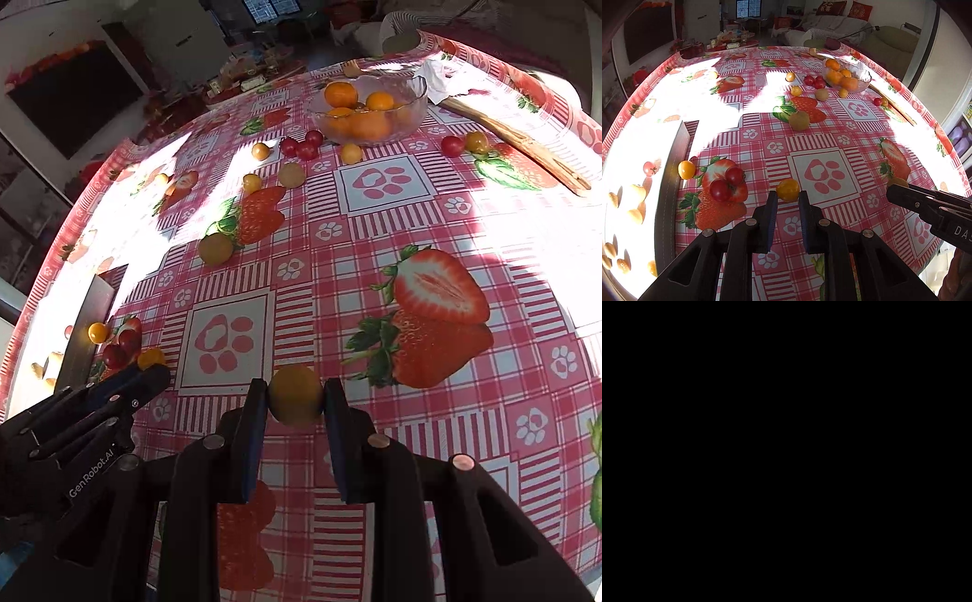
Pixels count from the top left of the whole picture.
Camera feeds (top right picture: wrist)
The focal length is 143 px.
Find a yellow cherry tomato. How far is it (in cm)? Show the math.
Pixel: (787, 190)
Endpoints: (785, 178), (790, 202)
Size in pixels = sqrt((790 - 785)^2 + (202 - 178)^2) = 25 px
Real size ≈ 2.1 cm
Distance from the camera = focal length * real size / size in pixels = 143 * 2.1 / 25 = 12.0 cm
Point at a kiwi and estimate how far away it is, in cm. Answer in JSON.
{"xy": [799, 120], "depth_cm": 17.6}
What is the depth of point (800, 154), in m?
0.169
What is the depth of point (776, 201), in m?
0.108
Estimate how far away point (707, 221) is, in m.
0.113
